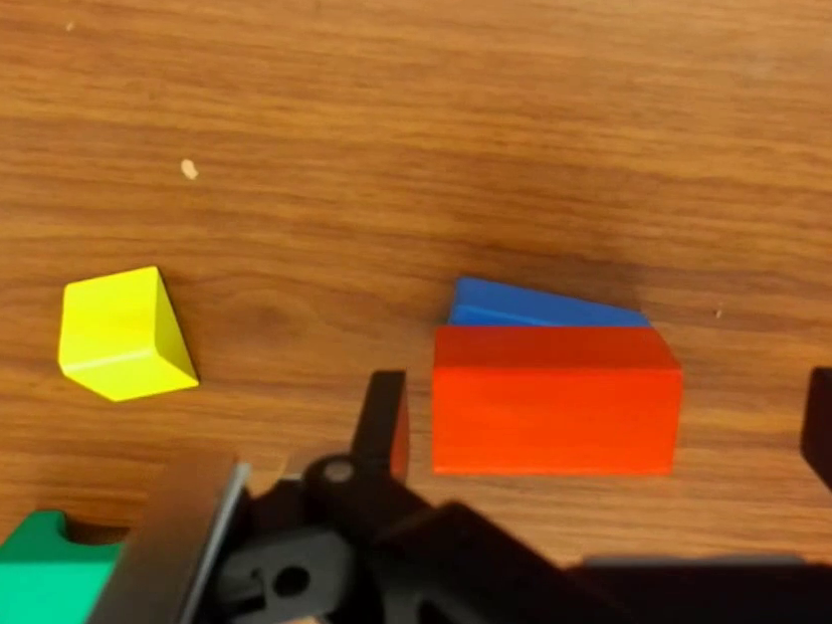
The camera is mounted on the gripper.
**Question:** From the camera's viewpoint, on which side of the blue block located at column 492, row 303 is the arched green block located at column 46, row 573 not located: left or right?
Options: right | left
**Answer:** right

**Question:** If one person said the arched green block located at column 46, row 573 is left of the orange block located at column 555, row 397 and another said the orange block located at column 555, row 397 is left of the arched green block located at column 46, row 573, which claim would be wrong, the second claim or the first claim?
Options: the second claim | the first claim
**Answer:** the second claim

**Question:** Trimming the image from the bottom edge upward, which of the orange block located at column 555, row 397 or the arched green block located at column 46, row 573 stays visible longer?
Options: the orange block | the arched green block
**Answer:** the orange block

